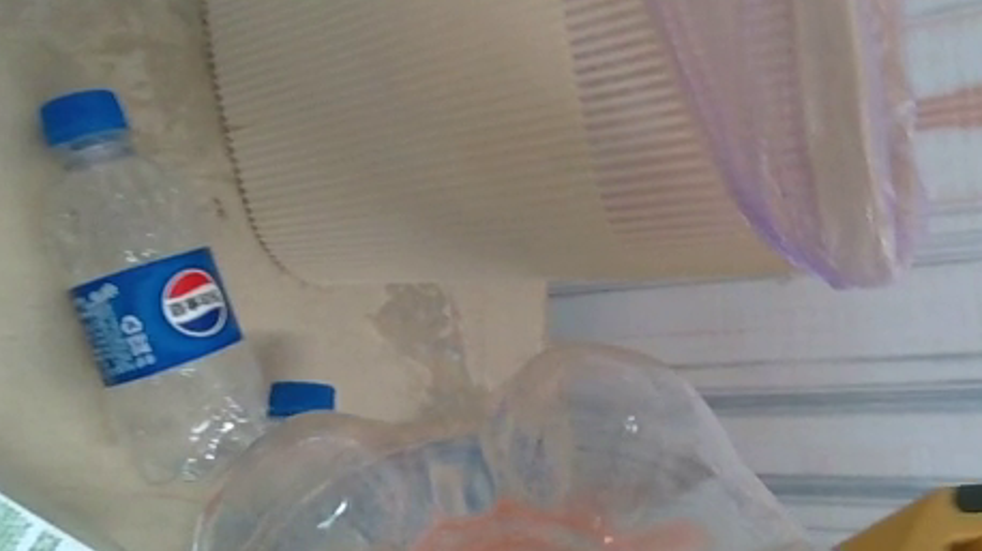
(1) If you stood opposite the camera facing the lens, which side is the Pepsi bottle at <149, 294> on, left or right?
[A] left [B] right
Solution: B
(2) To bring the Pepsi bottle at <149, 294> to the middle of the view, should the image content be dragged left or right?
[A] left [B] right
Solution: B
